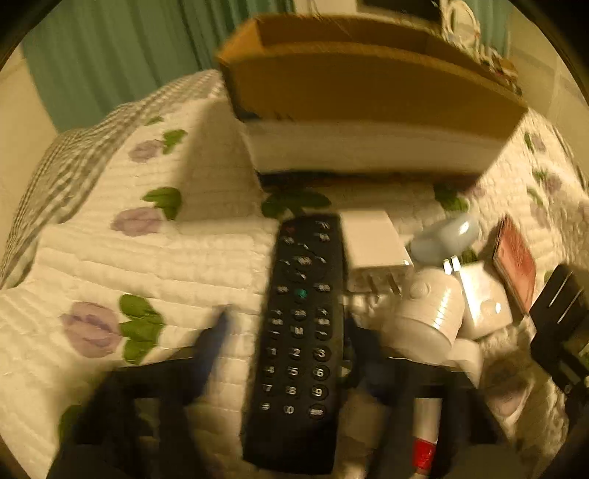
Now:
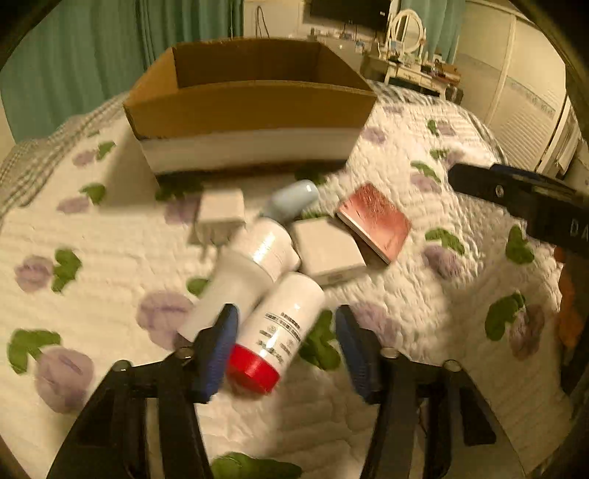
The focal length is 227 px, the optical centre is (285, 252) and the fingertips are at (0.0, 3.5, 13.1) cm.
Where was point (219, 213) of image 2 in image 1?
[378, 254]
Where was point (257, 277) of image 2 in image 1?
[440, 353]
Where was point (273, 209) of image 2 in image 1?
[441, 252]
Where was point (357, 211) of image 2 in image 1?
[509, 257]
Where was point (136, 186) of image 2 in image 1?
[228, 193]
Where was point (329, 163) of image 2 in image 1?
[464, 177]
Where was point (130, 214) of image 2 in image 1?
[226, 237]
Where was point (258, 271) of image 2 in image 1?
[443, 344]
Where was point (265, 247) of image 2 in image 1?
[447, 310]
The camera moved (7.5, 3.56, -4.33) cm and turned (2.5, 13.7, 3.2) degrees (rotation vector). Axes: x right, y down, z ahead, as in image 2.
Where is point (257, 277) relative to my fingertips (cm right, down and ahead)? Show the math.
Match in image 1: (440, 353)
Lens distortion: too large to triangulate
Depth ≈ 13.9 cm
Right of the camera = (x - centre x) * depth / focal length = (257 - 285) * 13.9 / 227 = -1.7 cm
Down from the camera = (y - centre y) * depth / focal length = (277 - 252) * 13.9 / 227 = 1.5 cm
From the fingertips = (right, down, depth) - fingertips = (-1.7, 1.5, 13.9) - (0.0, 3.5, 13.1) = (-1.7, -2.0, 0.8) cm
Between the fingers? maybe
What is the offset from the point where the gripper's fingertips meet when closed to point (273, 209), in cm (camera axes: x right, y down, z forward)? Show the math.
Match in image 1: (441, 252)
Lens distortion: too large to triangulate
Depth ≈ 18.1 cm
Right of the camera = (x - centre x) * depth / focal length = (273 - 285) * 18.1 / 227 = -1.0 cm
Down from the camera = (y - centre y) * depth / focal length = (209 - 252) * 18.1 / 227 = -3.4 cm
From the fingertips = (right, down, depth) - fingertips = (-1.0, -3.4, 18.1) - (0.0, 3.5, 13.1) = (-1.0, -6.9, 5.0) cm
Between the fingers? no
